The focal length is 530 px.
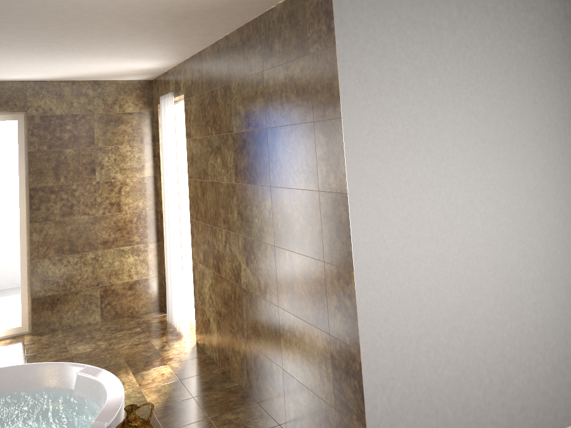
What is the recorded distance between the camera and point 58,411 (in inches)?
150

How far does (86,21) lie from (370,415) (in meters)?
2.61

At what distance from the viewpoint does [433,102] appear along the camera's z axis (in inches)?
108

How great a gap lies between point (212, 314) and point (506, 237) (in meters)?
2.46

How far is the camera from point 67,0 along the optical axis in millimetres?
2596

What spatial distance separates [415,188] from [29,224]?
424cm

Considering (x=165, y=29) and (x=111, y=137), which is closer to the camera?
(x=165, y=29)

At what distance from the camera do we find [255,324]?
3775 millimetres

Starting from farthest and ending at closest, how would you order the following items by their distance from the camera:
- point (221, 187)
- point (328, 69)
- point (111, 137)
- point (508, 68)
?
point (111, 137), point (221, 187), point (508, 68), point (328, 69)

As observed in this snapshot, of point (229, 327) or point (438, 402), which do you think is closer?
point (438, 402)

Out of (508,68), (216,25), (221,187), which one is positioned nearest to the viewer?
(508,68)

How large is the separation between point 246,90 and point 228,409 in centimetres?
207

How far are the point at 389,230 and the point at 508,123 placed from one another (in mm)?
1022

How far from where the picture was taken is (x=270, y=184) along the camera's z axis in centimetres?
332

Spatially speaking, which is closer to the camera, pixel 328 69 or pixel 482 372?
pixel 328 69

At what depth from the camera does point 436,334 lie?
2.85 metres

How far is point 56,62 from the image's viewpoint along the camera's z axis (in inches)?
172

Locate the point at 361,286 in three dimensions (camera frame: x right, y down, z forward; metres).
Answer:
(0.35, 0.33, 2.62)

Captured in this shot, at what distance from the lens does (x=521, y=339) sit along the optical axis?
3126 millimetres

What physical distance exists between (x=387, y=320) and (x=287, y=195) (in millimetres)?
865

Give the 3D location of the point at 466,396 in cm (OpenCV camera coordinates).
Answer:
(91, 89, 296)

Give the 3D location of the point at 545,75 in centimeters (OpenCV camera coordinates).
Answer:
(158, -83, 313)

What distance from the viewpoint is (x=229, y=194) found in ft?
13.0
